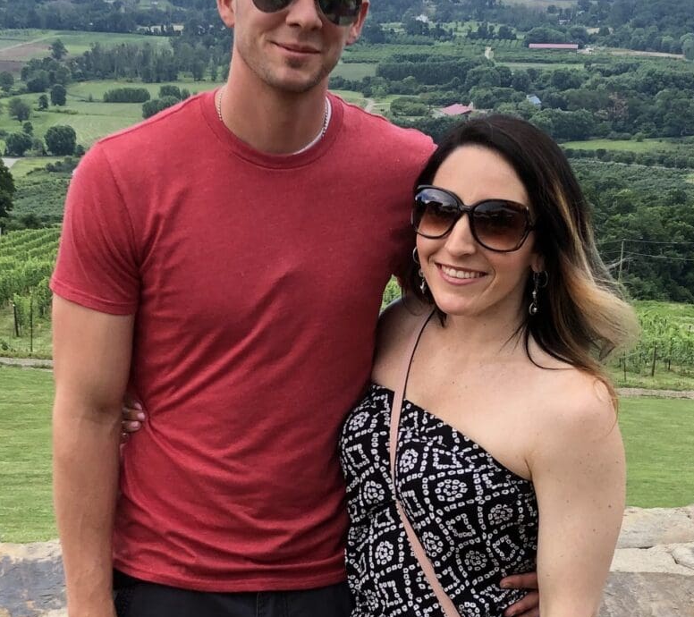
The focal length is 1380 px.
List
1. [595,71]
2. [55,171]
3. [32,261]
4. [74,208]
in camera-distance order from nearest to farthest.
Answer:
[74,208]
[32,261]
[55,171]
[595,71]

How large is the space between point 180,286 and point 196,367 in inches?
4.6

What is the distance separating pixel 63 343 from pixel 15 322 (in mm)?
25724

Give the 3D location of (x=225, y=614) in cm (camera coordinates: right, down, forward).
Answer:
(-16, 42, 186)

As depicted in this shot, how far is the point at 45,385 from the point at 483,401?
772 inches

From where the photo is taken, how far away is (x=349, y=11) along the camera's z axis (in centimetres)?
189

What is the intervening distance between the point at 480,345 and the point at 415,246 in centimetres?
16

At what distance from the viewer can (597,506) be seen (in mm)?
1718

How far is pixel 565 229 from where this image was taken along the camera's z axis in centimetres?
184

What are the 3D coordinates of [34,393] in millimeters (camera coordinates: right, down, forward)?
(-4580, 1236, 19953)

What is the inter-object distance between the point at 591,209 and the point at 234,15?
0.53 m

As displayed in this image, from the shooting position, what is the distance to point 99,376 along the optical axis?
5.97 ft

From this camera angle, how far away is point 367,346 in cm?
192

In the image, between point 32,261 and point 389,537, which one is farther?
point 32,261

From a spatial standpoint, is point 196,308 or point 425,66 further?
point 425,66

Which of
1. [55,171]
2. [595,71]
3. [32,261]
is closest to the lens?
[32,261]

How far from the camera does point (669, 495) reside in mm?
13972

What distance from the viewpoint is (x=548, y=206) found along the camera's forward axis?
1846mm

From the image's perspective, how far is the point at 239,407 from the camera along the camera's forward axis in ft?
6.06

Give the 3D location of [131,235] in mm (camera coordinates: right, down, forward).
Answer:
(-281, -96, 1804)

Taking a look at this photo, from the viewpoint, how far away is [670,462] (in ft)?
56.5

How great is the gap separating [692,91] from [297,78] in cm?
7946
